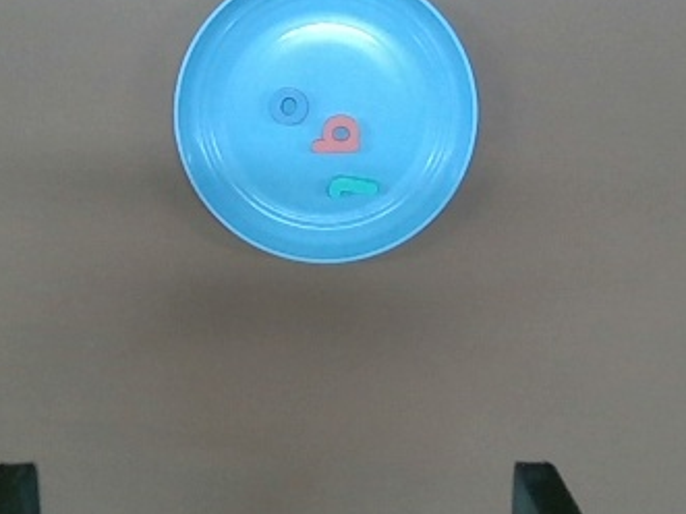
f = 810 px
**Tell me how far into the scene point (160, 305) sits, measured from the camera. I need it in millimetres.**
578 millimetres.

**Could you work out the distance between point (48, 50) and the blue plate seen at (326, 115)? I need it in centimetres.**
19.0 centimetres.

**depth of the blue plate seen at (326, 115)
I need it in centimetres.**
53.6 centimetres.

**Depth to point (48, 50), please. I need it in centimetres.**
52.0 centimetres.

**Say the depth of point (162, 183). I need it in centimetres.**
55.1 centimetres.

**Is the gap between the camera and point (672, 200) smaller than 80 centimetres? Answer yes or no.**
Yes.

